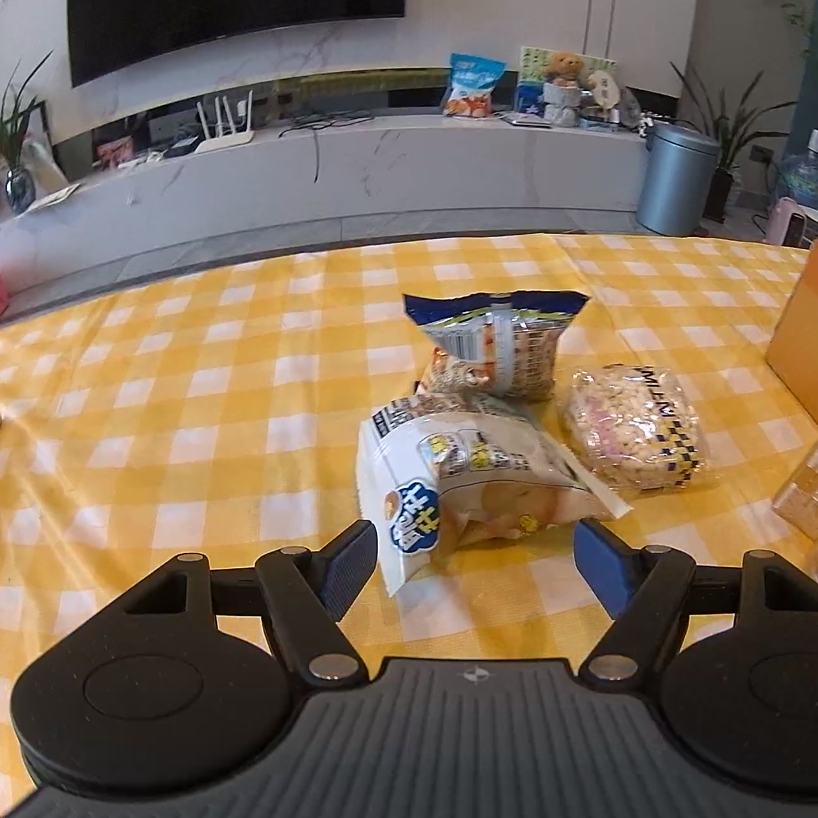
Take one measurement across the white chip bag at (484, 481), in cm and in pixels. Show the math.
Physical size ≈ 7.2 cm
Endpoints: (454, 394), (505, 539)
Size in pixels = √((505 - 454)² + (539 - 394)²) = 154 px
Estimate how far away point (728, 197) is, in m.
1.70
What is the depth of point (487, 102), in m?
1.42
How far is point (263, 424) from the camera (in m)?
0.26
